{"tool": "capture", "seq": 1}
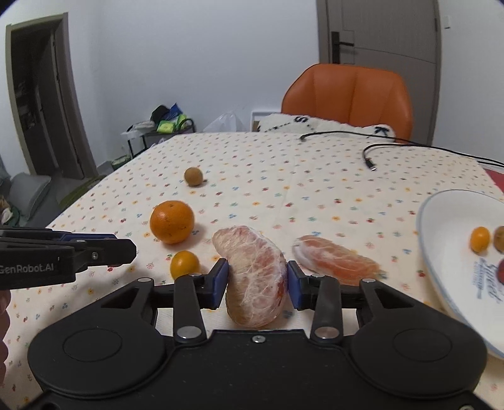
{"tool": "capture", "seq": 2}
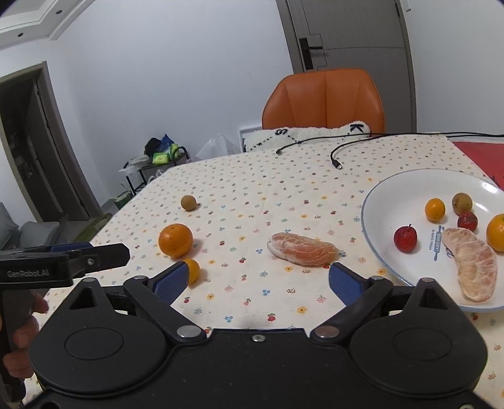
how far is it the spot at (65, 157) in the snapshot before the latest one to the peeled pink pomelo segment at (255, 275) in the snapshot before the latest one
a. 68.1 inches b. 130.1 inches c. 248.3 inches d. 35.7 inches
b. 130.1 inches
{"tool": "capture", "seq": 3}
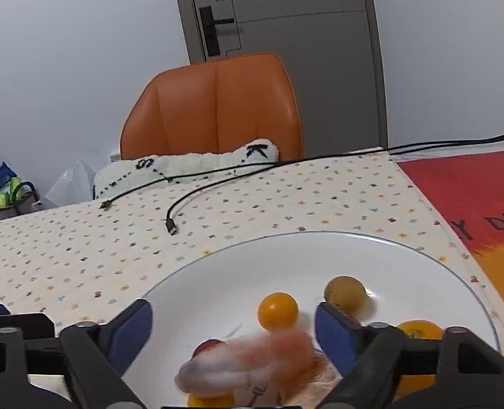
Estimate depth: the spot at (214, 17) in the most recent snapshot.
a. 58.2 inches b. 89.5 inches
a. 58.2 inches
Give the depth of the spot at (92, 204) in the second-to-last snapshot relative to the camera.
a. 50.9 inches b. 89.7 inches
b. 89.7 inches
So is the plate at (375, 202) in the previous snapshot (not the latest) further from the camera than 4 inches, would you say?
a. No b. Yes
b. Yes
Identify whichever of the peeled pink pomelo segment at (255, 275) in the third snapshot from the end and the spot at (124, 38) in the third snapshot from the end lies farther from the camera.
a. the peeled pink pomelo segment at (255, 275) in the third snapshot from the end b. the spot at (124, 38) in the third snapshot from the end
b. the spot at (124, 38) in the third snapshot from the end
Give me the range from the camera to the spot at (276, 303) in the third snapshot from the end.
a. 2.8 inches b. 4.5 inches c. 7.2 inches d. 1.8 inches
b. 4.5 inches
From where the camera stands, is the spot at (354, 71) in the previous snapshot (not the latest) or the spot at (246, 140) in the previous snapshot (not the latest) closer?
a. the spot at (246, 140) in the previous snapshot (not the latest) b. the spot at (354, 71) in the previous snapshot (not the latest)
b. the spot at (354, 71) in the previous snapshot (not the latest)
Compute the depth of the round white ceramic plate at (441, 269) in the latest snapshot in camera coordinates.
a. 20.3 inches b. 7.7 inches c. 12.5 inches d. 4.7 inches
b. 7.7 inches
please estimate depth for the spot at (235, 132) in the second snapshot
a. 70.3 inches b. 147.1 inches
a. 70.3 inches
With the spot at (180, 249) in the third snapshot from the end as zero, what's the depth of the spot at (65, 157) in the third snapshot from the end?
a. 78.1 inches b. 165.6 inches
a. 78.1 inches
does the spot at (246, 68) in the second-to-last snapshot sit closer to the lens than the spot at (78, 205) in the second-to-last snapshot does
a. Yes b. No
a. Yes
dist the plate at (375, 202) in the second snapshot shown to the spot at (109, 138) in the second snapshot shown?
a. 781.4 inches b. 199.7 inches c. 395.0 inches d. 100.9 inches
d. 100.9 inches
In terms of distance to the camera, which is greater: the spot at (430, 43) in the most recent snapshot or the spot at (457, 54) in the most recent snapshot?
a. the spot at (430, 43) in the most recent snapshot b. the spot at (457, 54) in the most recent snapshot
a. the spot at (430, 43) in the most recent snapshot
